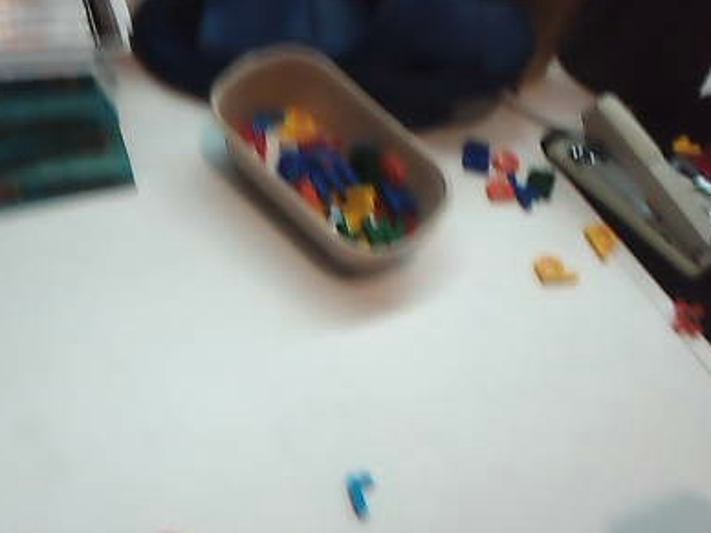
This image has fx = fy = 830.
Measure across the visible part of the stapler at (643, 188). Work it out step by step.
True size ≈ 5.6 cm
Opposite edges: (618, 215), (669, 163)
Size in pixels = sqrt((669 - 618)^2 + (215 - 163)^2) = 73 px
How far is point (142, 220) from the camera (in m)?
0.600
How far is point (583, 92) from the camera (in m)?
0.801
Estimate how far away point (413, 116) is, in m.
0.705
